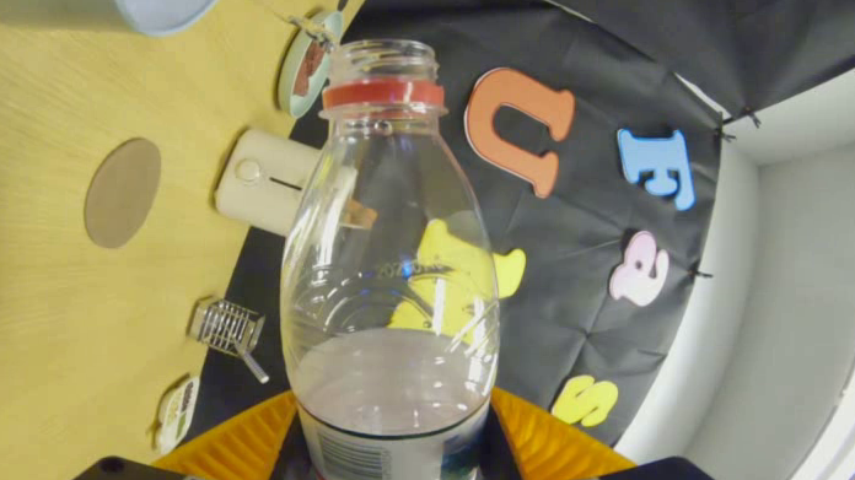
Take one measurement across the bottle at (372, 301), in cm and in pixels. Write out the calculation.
Real size ≈ 5.6 cm
Edge pixels: (281, 301), (498, 301)
Apparent size = 498 - 281 = 217 px
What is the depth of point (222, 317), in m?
0.534
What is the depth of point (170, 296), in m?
0.411
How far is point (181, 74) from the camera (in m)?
0.251
